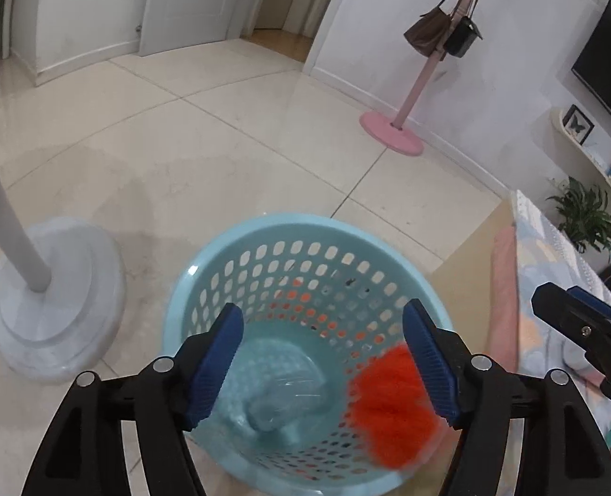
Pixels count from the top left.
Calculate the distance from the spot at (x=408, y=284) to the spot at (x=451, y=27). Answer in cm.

122.2 cm

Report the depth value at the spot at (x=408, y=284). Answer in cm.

30.1 cm

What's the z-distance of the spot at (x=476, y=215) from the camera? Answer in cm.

115.2 cm

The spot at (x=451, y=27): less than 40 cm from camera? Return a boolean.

false

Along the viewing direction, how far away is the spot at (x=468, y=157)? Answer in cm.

141.5 cm

